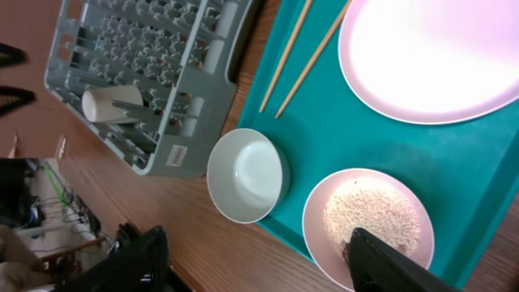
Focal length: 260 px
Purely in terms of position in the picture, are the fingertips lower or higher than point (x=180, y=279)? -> Higher.
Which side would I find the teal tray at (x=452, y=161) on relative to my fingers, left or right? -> Right.
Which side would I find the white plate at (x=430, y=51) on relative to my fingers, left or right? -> Right.
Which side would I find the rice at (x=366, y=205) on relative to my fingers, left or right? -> Right.
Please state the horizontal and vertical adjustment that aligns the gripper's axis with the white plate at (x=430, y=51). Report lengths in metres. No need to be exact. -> Right by 0.17 metres; up by 0.05 metres.
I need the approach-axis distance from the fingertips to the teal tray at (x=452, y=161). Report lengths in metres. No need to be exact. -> Approx. 0.15 metres.
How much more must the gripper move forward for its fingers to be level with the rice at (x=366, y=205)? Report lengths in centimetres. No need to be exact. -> Approx. 16 centimetres.
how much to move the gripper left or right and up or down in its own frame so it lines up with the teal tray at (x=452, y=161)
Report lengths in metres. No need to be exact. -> Right by 0.19 metres; down by 0.05 metres.
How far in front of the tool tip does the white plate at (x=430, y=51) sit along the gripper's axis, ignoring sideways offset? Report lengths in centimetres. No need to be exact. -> Approx. 21 centimetres.
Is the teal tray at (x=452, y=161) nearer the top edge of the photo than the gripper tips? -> Yes.
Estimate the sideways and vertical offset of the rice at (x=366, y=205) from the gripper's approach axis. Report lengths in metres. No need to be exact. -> Right by 0.12 metres; down by 0.11 metres.
